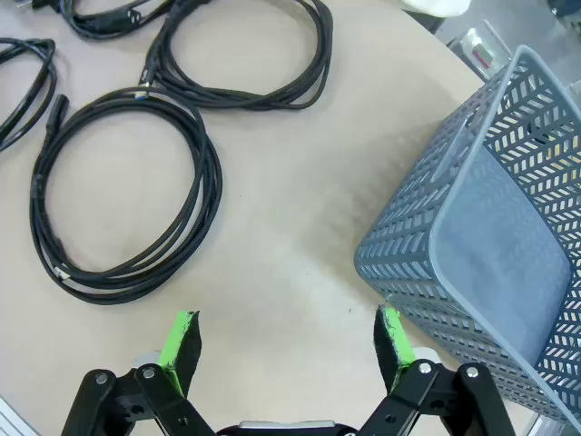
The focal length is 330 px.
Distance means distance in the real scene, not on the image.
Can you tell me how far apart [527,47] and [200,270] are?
31.9cm

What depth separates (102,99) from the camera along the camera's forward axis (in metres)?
0.233

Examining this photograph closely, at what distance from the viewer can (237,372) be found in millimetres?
238

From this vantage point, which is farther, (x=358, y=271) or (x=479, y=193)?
(x=479, y=193)

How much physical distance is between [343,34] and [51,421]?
47.0 cm

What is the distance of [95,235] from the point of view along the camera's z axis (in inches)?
9.04

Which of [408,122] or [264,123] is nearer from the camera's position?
[264,123]

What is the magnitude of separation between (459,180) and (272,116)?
17.1cm

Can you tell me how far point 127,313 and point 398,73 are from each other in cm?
33.8

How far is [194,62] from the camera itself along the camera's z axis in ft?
0.863

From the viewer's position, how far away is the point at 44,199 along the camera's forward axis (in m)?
0.223

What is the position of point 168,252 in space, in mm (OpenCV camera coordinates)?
(-94, 21, 239)

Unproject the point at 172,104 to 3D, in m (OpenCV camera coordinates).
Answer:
(-0.099, -0.100, 0.247)

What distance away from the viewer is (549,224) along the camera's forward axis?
1.024ft

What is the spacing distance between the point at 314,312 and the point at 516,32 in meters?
1.670

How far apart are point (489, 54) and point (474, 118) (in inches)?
45.95

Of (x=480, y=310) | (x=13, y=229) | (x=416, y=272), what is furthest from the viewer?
(x=480, y=310)

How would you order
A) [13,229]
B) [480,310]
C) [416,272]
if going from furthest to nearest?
[480,310]
[13,229]
[416,272]

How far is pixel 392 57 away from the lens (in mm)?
304

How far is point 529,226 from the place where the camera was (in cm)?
30.9

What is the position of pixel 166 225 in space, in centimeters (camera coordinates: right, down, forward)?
(-9.6, 0.0, 24.2)

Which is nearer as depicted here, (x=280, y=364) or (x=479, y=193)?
(x=280, y=364)

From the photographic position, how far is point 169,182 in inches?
9.71
